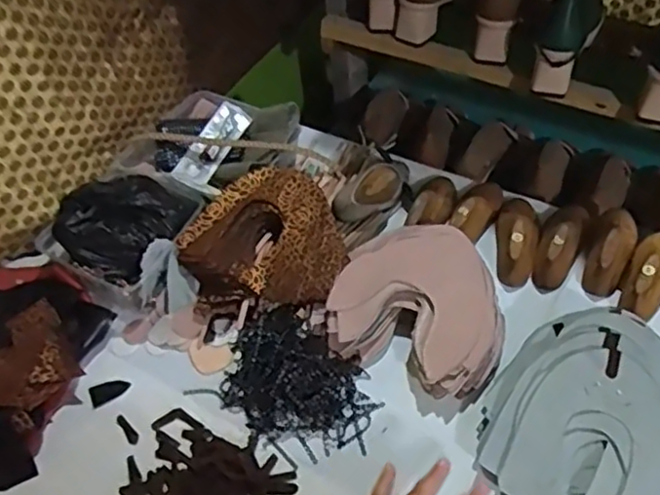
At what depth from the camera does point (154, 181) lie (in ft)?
2.745

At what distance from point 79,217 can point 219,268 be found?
18.5 cm

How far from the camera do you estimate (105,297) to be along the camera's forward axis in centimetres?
82.0

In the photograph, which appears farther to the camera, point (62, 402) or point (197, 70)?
point (197, 70)

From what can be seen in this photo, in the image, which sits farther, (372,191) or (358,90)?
(358,90)

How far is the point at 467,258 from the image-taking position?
2.429 feet

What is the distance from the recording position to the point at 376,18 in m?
0.949

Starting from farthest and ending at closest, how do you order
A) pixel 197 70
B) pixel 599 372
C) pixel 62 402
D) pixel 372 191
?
pixel 197 70 → pixel 372 191 → pixel 62 402 → pixel 599 372

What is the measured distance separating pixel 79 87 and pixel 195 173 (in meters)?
0.187

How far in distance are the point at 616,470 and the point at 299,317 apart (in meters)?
0.352

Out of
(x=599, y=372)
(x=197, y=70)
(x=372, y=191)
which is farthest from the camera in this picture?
(x=197, y=70)

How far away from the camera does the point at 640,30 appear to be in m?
1.096

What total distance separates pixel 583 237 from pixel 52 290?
25.96 inches

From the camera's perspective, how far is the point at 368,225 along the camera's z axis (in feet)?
2.793

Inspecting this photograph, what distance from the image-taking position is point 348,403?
2.270 ft

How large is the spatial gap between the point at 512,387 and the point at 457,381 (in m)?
0.055

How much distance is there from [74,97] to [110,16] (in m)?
0.120

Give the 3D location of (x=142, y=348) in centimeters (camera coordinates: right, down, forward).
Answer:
(-22.1, 11.9, 76.2)

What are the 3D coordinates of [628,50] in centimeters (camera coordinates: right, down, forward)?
(52.0, -34.4, 111.7)

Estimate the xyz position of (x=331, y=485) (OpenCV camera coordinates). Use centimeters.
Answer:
(0.2, 23.8, 64.5)

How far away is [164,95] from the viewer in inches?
39.58

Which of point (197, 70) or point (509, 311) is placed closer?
point (509, 311)

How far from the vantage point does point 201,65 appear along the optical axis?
1059 mm
